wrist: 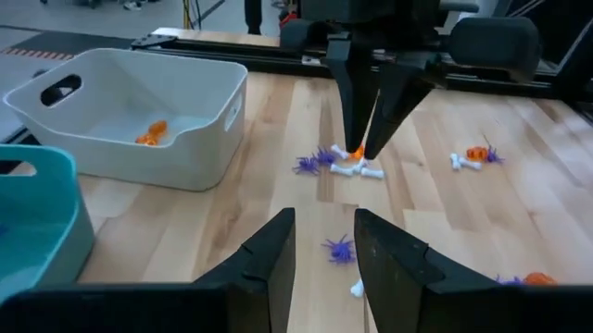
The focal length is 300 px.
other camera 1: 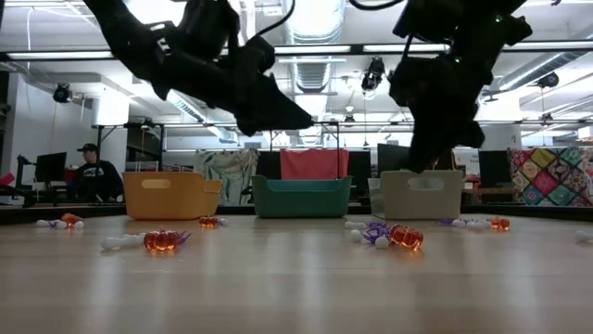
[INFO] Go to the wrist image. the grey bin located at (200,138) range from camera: 25.7cm
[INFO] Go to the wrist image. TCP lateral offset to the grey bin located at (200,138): left: 9.5cm
